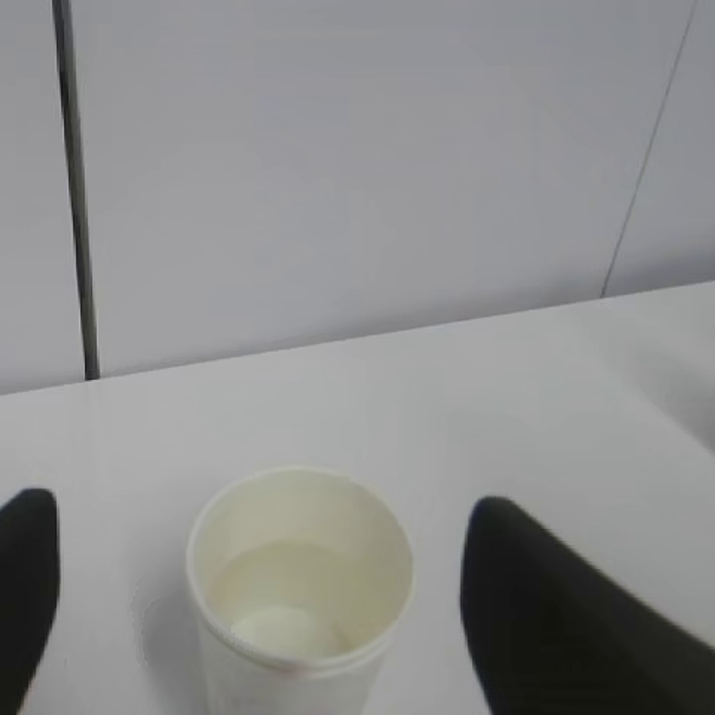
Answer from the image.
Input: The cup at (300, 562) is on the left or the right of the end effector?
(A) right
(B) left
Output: (A)
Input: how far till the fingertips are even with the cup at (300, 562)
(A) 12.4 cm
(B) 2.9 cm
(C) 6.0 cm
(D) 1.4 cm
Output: (A)
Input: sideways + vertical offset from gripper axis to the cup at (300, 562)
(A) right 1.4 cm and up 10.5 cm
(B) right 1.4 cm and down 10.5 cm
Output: (B)
